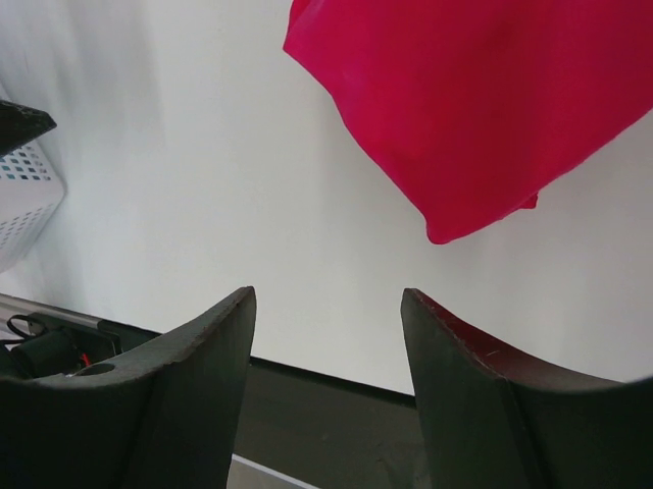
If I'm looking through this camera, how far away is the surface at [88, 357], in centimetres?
Approximately 53.4 centimetres.

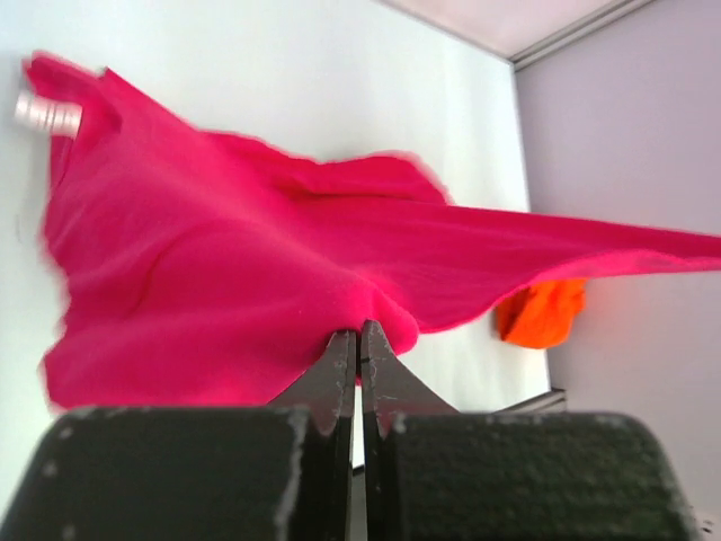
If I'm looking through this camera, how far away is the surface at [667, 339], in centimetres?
Approximately 78.6 centimetres.

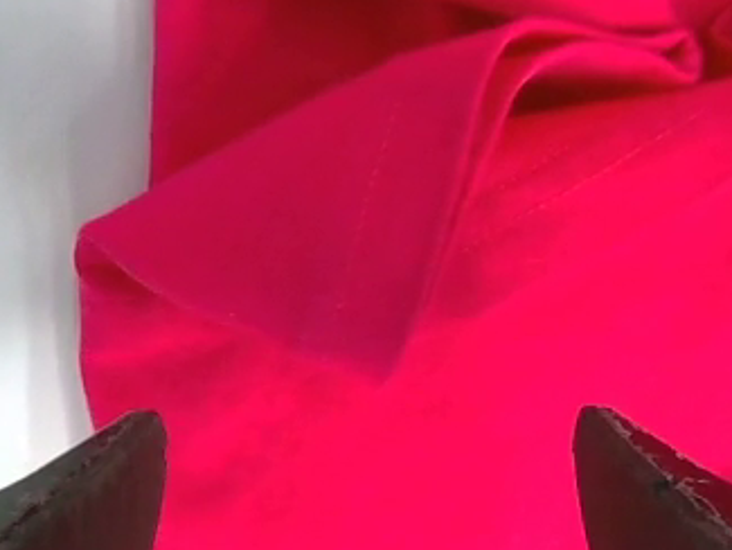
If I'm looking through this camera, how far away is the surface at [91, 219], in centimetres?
Approximately 16.5 centimetres.

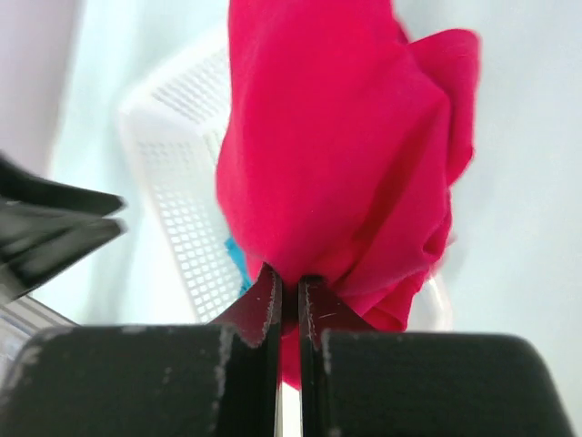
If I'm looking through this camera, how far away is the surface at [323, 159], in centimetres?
Approximately 11.9 centimetres.

